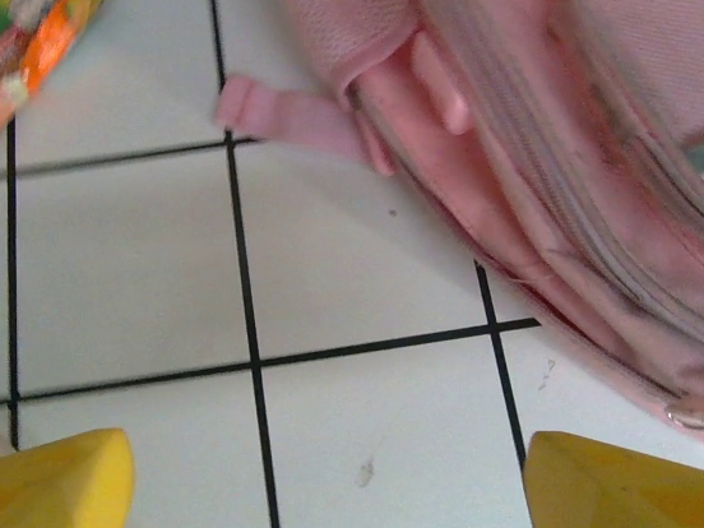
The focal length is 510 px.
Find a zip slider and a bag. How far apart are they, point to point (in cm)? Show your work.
Zip slider: at (693, 412), depth ≈ 15.8 cm
Bag: at (547, 97), depth ≈ 17.0 cm
Difference across the image ≈ 11.2 cm
Depth difference = 17.0 − 15.8 = 1.2 cm
Straight-line distance = √(difference across the image² + depth difference²) = √(11.2² + 1.2²) = 11.3 cm
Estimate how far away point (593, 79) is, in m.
0.17
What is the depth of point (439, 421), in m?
0.20
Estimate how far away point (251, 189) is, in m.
0.22
